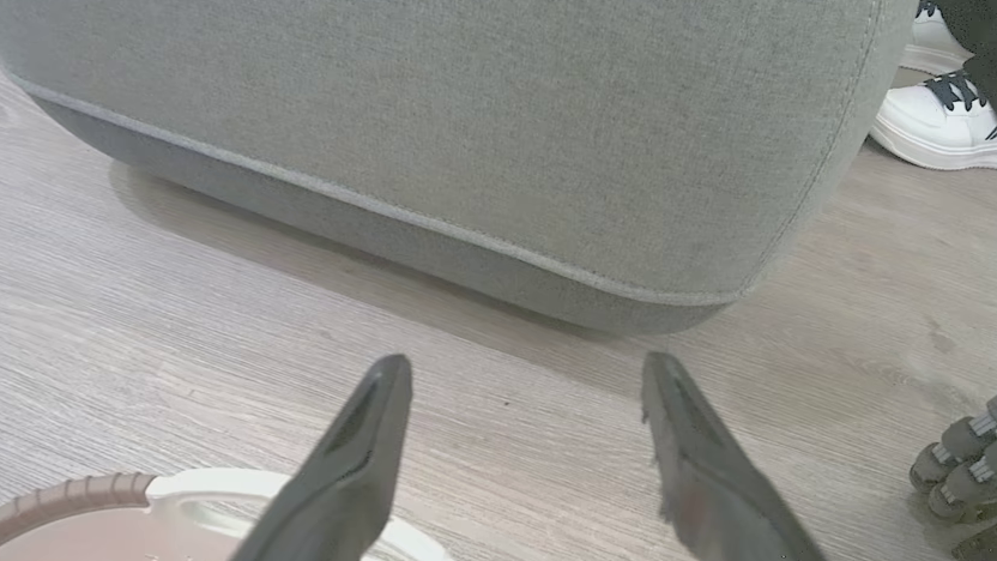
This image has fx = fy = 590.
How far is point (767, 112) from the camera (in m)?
0.257
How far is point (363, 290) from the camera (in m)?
0.463
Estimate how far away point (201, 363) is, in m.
0.405
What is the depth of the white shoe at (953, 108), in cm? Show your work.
Actual size ≈ 12.1 cm
Edges: (952, 169), (954, 72)
Size in pixels = √((954 - 952)² + (169 - 72)²) = 97 px
Depth = focal length × actual size / size in pixels = 590 × 12.1 / 97 = 73.6 cm
